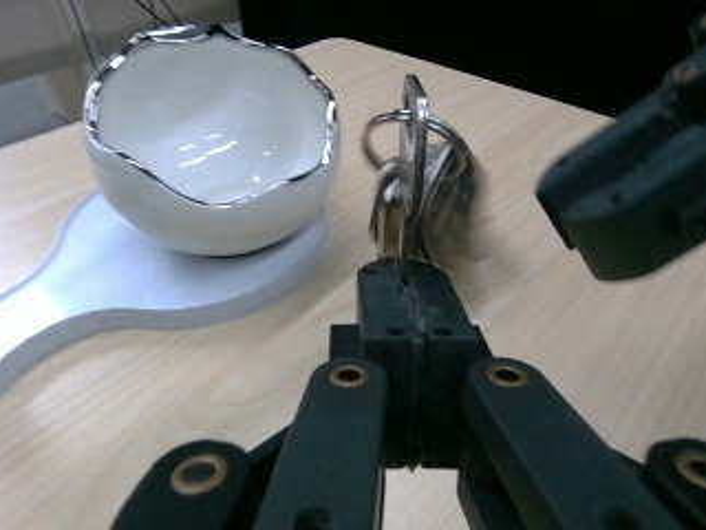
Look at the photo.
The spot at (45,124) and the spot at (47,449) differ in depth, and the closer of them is the spot at (47,449).
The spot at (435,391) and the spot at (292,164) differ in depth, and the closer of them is the spot at (435,391).
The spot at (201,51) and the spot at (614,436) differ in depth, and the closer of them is the spot at (614,436).
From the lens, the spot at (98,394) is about 23.0cm away.
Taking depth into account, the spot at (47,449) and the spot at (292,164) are 19.2cm apart.
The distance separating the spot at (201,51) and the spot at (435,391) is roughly 25.5cm.
